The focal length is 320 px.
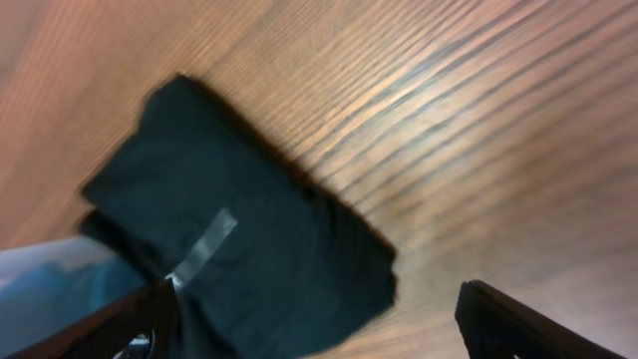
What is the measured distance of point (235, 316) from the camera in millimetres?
200

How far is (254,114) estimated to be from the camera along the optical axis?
8.37 inches

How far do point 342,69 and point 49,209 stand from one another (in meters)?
0.34

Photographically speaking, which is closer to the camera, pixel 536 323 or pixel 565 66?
pixel 536 323

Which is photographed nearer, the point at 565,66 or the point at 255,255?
the point at 565,66

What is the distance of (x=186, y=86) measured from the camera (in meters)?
0.21

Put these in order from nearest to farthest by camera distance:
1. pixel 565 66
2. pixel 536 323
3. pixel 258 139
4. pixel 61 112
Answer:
pixel 536 323 < pixel 565 66 < pixel 258 139 < pixel 61 112

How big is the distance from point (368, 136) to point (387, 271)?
0.254 feet

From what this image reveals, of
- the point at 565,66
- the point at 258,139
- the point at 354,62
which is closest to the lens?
the point at 565,66

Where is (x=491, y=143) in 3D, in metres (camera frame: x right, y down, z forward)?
(0.086, -0.017, 0.158)

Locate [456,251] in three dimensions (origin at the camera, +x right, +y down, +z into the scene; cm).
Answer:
(7.5, 3.9, 17.2)

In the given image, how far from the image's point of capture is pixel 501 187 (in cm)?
15.9

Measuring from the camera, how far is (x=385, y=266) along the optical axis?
0.599 ft

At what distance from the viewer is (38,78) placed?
0.31 meters

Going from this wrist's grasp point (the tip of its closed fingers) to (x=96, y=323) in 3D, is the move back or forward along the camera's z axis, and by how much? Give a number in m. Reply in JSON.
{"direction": "back", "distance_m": 0.030}

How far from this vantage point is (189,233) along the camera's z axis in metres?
0.20

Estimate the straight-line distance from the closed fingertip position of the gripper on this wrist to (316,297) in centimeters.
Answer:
9.4

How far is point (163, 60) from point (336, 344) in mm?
231

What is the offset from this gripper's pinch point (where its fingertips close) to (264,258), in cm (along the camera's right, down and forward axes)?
(-3.0, 1.2, 9.2)

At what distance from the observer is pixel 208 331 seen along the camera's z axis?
20.7 cm

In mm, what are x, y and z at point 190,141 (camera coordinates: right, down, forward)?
(-75, -22, 193)

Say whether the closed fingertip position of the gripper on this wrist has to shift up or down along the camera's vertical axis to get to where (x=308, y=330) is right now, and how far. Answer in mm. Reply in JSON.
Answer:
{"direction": "down", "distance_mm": 55}

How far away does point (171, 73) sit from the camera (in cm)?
23.8

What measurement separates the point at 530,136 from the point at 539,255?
58 millimetres

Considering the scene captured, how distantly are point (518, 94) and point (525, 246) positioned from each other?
0.07m

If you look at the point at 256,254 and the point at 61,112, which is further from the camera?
the point at 61,112

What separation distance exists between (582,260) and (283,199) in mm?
149
